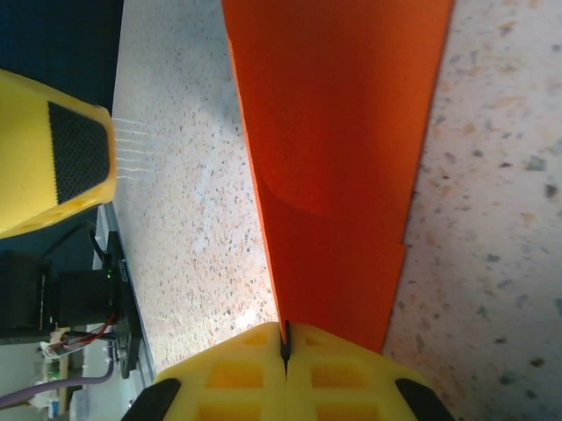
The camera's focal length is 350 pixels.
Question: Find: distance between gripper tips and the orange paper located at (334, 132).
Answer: 6.4cm.

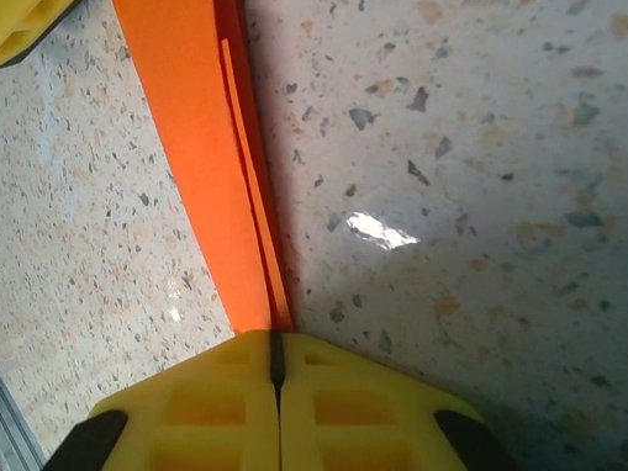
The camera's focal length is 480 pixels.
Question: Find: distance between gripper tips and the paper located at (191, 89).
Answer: 5.6cm.

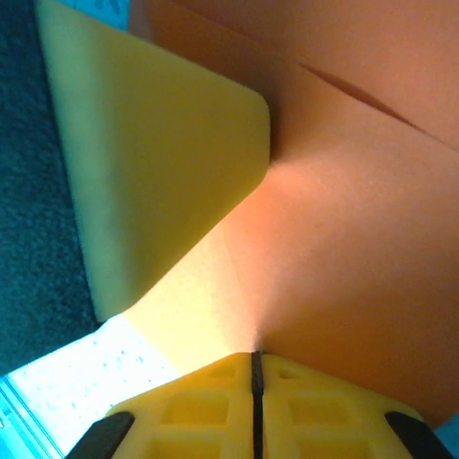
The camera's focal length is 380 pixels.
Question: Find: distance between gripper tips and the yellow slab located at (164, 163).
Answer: 6.5cm.

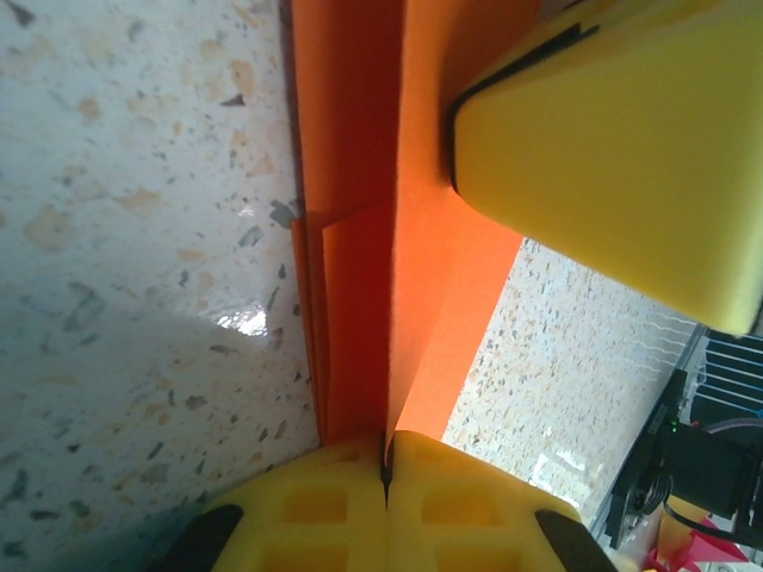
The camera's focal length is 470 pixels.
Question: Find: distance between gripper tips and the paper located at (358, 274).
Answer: 4.1cm.

